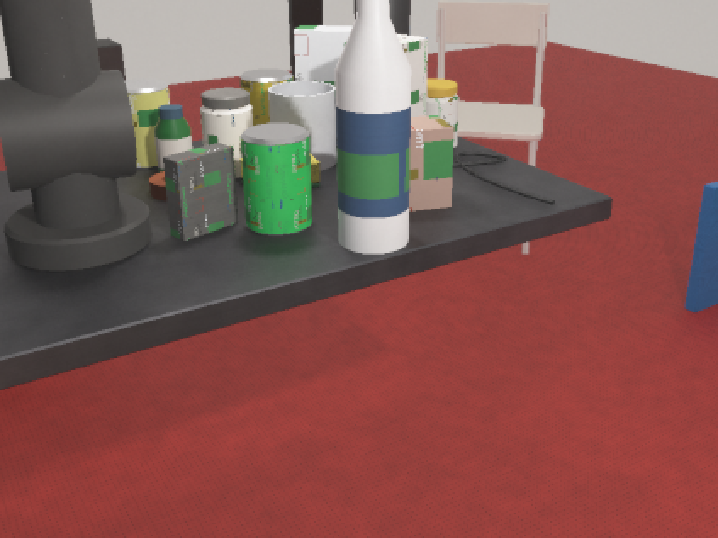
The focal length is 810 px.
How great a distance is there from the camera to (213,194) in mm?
886

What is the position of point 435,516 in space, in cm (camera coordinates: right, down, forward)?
(16.4, 52.8, 177.0)

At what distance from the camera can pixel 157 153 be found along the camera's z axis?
105.4cm

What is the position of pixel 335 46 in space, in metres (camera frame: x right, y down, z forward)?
(-0.034, -0.313, 1.127)

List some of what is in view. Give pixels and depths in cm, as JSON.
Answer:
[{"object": "bottle", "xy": [372, 119], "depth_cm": 78.3}]

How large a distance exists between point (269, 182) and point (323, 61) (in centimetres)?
35.0

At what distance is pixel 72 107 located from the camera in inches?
30.42

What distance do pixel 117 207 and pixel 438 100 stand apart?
1.572 feet

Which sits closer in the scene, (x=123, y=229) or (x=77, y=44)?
(x=77, y=44)

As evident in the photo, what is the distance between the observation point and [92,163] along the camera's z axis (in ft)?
2.61

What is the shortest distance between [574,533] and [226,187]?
1199 mm

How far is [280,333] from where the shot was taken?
2475 mm

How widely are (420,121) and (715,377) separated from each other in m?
1.65

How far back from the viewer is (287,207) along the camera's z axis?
2.860 ft

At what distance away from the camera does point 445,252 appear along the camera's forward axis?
2.886 ft

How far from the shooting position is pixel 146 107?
3.476 ft
